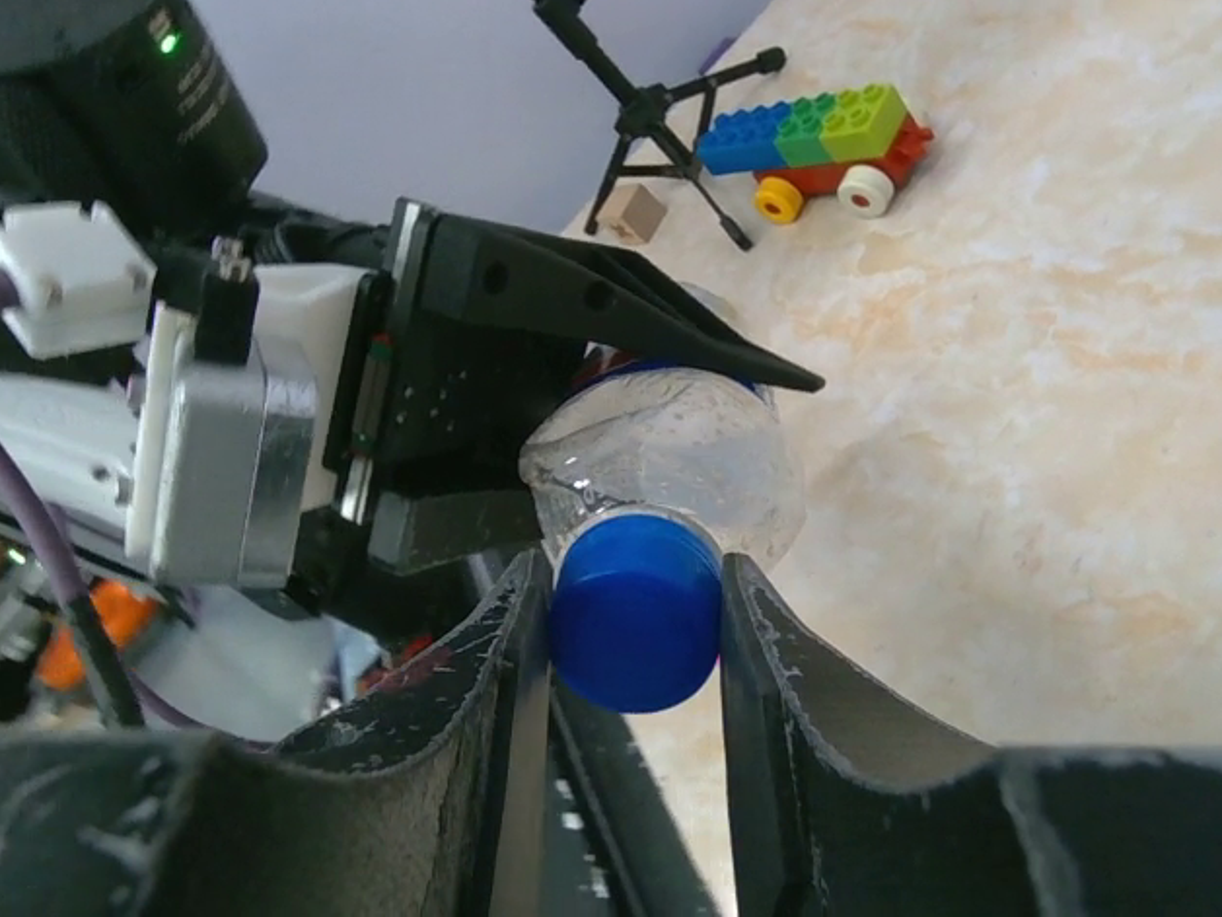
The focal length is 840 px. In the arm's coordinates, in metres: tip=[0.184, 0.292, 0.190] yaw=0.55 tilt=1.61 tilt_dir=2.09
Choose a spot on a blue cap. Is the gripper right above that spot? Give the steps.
Blue cap: pixel (635, 614)
Where the gripper would land: (643, 571)
Offset right in the image ≈ 0.004 m
Offset up in the image ≈ -0.014 m
Image right, in the arm's axes = (cos(yaw), sin(yaw)) = (cos(0.55), sin(0.55)) = (0.853, 0.523)
Image up, in the arm's axes = (-sin(yaw), cos(yaw)) = (-0.523, 0.853)
Move = offset right × image right + offset up × image up = 0.004 × (0.853, 0.523) + (-0.014) × (-0.523, 0.853) = (0.011, -0.010) m
Goal = tip + move = (0.184, 0.292) + (0.011, -0.010) = (0.195, 0.282) m
Length of the move = √(0.011² + (-0.010)²) = 0.015 m
Lined up (within 0.02 m)? 0.015 < 0.02, so yes
